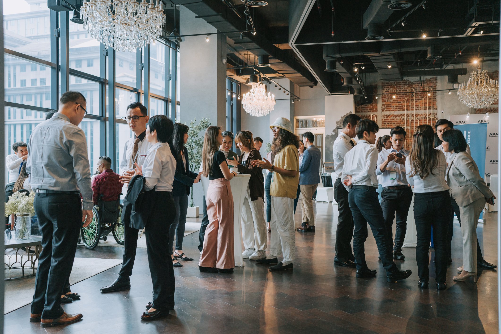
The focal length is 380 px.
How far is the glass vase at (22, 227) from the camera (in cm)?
385.9
